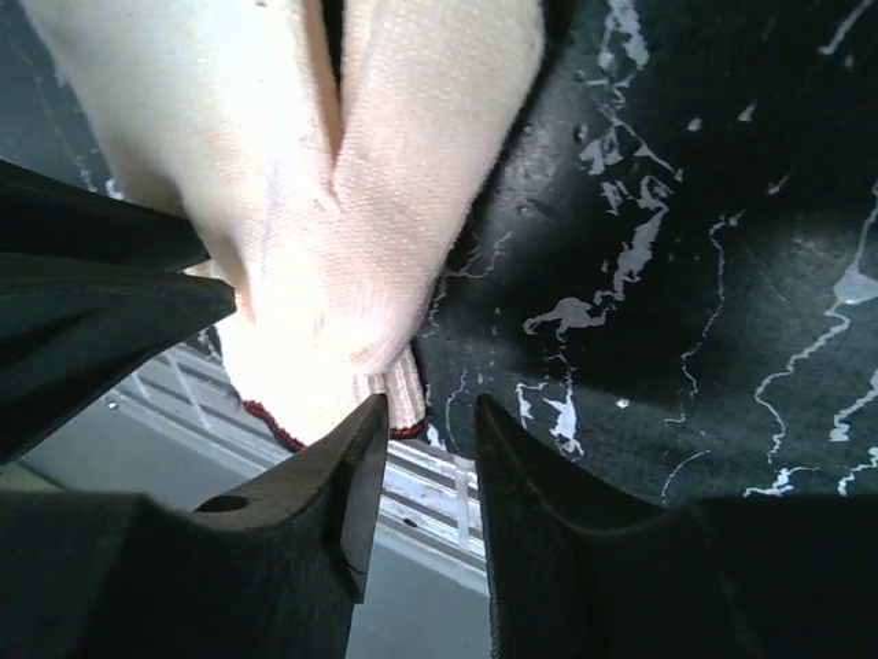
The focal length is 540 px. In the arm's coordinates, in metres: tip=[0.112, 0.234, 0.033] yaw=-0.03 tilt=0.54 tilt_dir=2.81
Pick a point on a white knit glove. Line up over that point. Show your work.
White knit glove: pixel (327, 206)
Spot straight below the gripper: (468, 359)
Error right in the image ≈ -0.029 m
Error up in the image ≈ 0.052 m
Image right, in the arm's axes = (cos(yaw), sin(yaw)) = (cos(-0.03), sin(-0.03)) = (1.000, -0.030)
Image up, in the arm's axes = (-sin(yaw), cos(yaw)) = (0.030, 1.000)
Move = error right · image right + error up · image up = -0.029 · (1.000, -0.030) + 0.052 · (0.030, 1.000) = (-0.027, 0.053) m
Goal = tip + move = (0.112, 0.234) + (-0.027, 0.053) = (0.085, 0.287) m
Distance to move = √((-0.027)² + 0.053²) = 0.059 m
Lined up before moving (within 0.02 m)? 0.059 ≥ 0.02, so no
